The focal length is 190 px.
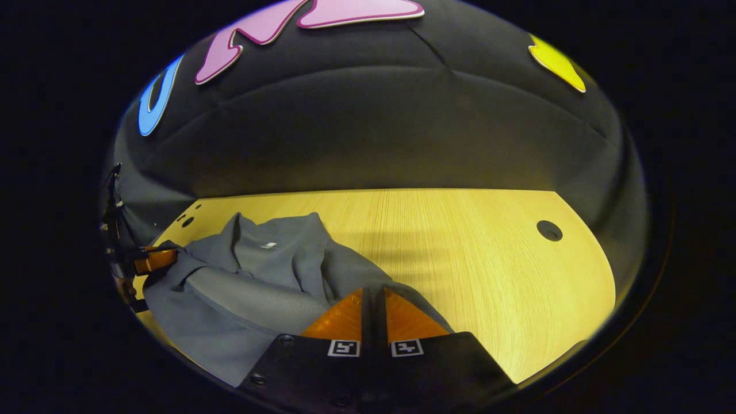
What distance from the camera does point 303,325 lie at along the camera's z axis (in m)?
0.123

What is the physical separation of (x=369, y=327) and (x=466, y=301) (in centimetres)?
11.5

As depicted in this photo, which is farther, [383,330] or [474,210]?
[474,210]

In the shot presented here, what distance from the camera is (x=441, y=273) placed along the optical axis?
6.82 inches

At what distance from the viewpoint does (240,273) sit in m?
0.180

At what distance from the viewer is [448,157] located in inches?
9.95

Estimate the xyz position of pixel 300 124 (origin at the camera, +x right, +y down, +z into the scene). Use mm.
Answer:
(-98, -142, 224)

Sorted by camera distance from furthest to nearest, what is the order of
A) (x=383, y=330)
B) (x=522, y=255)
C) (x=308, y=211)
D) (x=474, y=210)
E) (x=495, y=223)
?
(x=308, y=211), (x=474, y=210), (x=495, y=223), (x=522, y=255), (x=383, y=330)

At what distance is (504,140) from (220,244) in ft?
1.556

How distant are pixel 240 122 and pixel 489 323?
17.22 inches

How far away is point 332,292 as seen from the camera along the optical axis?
15.4 centimetres

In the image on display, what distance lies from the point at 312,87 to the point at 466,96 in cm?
19.5

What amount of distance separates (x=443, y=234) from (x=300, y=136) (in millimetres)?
255

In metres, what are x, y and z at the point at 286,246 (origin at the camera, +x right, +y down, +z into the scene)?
(-0.099, 0.048, 0.201)

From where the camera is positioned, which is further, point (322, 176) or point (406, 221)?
point (322, 176)

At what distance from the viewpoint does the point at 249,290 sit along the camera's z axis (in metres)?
0.151

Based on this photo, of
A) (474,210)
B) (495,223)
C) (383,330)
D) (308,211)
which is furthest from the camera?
(308,211)

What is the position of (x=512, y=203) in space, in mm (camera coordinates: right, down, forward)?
(246, -16, 247)

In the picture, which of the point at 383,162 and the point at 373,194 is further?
the point at 373,194

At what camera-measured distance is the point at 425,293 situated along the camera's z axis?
0.516 ft

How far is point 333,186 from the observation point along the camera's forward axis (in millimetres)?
331

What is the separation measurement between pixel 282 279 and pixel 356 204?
0.173 metres

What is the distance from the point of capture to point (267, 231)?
238 millimetres
